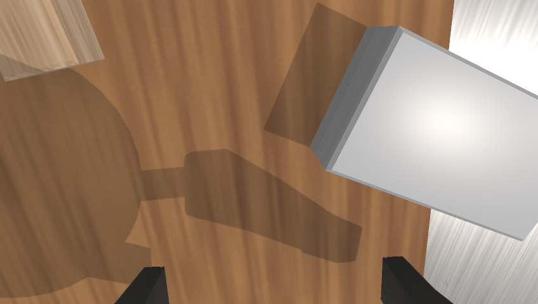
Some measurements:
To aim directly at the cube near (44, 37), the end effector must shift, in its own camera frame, up.
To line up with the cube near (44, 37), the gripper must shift left.
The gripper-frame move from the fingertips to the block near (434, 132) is 0.041 m to the right, 0.054 m up and 0.014 m back.
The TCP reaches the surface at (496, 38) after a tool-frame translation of 0.068 m to the right, 0.080 m up and 0.007 m forward.
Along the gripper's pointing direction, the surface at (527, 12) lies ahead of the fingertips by 0.007 m.
